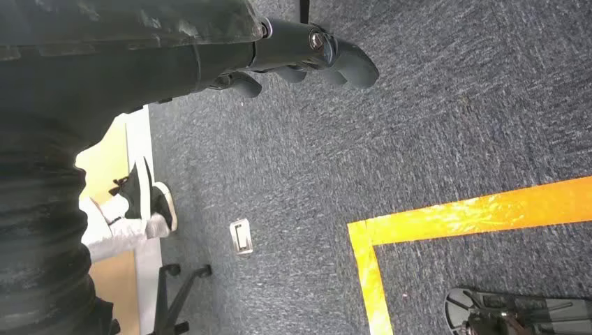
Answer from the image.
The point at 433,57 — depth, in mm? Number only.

581

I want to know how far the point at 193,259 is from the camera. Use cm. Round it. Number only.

152

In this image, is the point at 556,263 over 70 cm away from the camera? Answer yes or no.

no

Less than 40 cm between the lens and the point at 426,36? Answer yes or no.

no

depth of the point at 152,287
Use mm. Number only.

1953

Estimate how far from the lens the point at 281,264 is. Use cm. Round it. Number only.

99

